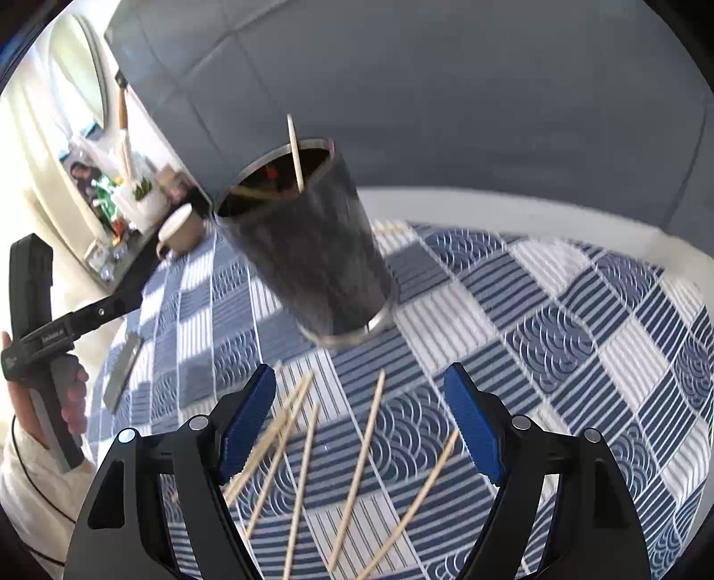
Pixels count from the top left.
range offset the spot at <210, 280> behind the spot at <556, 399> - 243 millimetres.
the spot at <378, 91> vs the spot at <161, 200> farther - The spot at <161, 200>.
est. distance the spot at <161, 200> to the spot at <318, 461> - 683 millimetres.
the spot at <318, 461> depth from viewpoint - 206 millimetres.
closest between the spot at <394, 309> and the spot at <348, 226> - The spot at <348, 226>.
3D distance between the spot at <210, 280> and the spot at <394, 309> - 316 millimetres.
